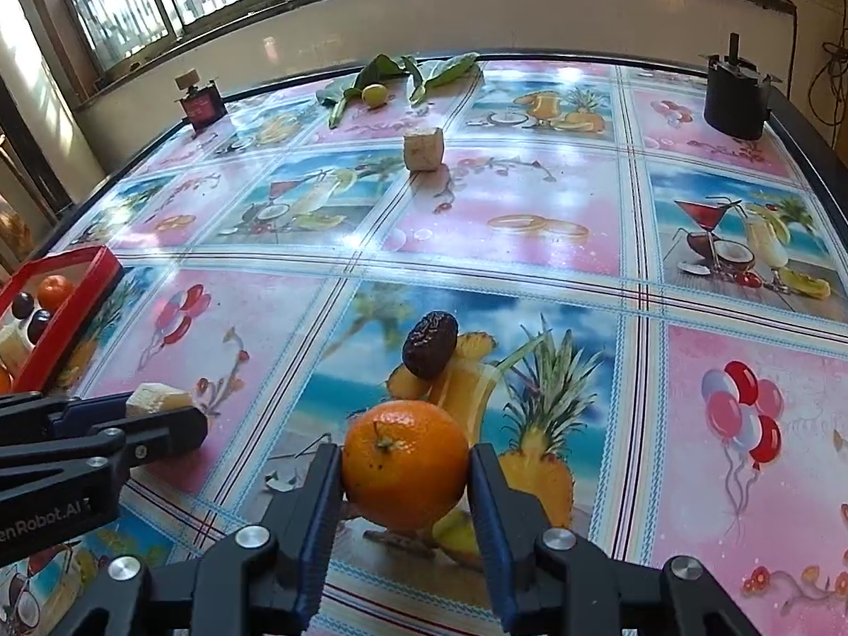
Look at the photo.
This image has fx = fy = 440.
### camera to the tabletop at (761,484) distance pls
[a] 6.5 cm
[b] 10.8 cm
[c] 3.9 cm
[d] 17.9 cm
[b]

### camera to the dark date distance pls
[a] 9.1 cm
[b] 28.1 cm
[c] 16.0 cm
[c]

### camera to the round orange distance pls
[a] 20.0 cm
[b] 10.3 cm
[b]

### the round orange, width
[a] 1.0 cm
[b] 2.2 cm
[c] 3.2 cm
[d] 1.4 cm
[c]

